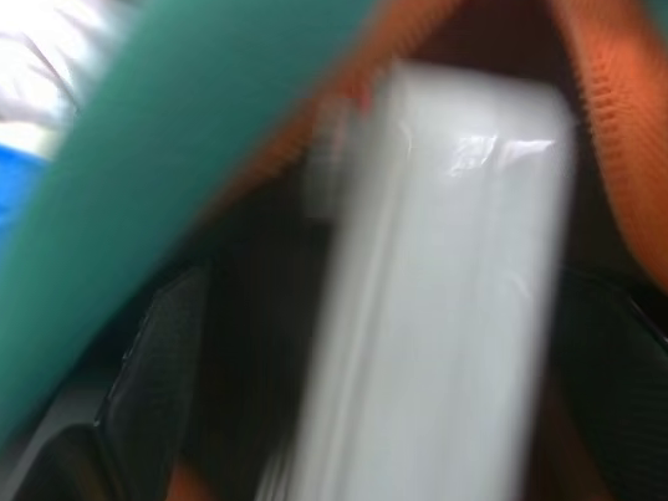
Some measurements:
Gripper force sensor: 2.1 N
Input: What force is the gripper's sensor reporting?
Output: The gripper's force sensor reports 2.1 N.
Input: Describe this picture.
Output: It is a blurry close-up of a long, shiny white object against a dark background, with a broad green strip and orange textured bands around it.
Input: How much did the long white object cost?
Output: The photo can't show what it cost.
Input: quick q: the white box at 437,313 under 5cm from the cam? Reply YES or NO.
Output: NO
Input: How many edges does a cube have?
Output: Twelve edges
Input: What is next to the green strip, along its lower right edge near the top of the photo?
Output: An orange textured band runs next to it.
